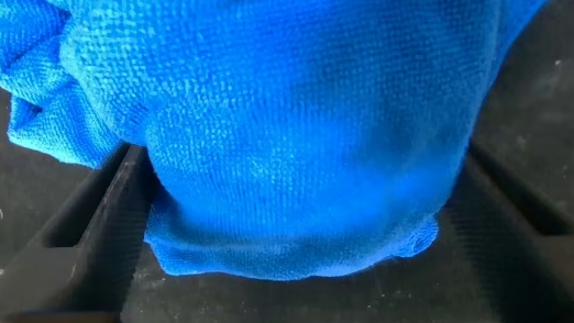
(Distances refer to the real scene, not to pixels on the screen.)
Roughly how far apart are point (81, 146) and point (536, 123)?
6.16 inches

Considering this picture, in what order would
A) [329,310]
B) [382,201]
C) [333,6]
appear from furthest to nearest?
[329,310] > [382,201] > [333,6]

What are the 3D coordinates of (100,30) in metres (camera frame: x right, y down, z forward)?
(-0.037, -0.026, 0.066)

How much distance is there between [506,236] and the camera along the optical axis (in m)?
0.083

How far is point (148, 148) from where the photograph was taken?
8.5cm

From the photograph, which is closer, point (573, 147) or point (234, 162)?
point (234, 162)

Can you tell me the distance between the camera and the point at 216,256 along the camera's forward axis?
0.363 feet

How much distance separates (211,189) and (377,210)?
4.3 cm

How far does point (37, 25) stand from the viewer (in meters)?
0.092

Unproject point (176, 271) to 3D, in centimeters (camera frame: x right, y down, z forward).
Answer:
(-3.9, 3.9, 12.4)

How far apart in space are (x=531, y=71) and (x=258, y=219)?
10.6 centimetres

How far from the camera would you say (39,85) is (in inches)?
3.81

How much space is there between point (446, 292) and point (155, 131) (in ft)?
0.532

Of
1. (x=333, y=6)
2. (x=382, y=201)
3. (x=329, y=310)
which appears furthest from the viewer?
(x=329, y=310)

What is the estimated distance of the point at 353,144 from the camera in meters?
0.077

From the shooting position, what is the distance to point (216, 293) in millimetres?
179

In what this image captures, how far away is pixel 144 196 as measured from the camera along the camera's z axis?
98mm

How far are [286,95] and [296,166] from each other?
1.8 cm

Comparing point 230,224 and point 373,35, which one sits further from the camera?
point 230,224

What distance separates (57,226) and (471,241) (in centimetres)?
10.1

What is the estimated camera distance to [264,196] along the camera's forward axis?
8.6 cm

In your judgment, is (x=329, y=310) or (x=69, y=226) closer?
(x=69, y=226)

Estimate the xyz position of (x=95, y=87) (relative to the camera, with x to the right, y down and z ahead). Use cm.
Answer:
(-4.2, -1.6, 7.5)
